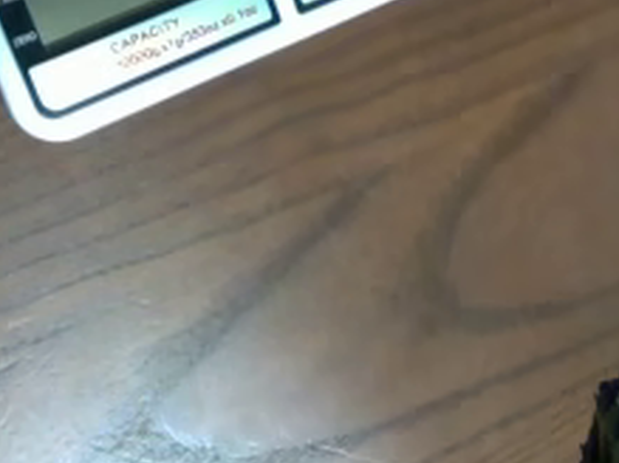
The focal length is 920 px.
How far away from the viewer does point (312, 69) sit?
0.851 ft

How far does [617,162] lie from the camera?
0.995ft

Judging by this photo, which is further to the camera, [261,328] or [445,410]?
[445,410]

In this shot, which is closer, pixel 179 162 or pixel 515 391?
pixel 179 162

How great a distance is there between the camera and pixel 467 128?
0.921ft

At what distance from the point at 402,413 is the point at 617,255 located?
87mm

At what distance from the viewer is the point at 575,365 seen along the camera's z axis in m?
0.306

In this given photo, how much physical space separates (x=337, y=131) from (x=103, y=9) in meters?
0.079

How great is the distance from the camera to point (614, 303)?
0.309 m

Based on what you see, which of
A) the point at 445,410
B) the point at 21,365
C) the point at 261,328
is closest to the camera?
the point at 21,365

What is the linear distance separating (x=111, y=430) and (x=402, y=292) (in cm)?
9.3

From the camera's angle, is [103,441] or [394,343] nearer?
[103,441]

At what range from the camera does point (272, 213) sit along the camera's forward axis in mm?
261

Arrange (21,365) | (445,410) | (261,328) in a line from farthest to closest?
(445,410) → (261,328) → (21,365)

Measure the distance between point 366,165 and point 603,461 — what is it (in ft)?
0.552

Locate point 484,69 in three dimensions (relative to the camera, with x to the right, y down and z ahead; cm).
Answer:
(5.2, -4.9, 28.1)

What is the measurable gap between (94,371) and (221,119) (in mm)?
76

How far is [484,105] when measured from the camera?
0.926 feet

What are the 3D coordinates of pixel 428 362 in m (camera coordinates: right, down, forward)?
(0.034, 0.038, 0.285)

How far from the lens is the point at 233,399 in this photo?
263 mm

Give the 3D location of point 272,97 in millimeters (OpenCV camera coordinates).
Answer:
(-11, -38, 256)

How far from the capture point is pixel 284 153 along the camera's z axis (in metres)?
0.259
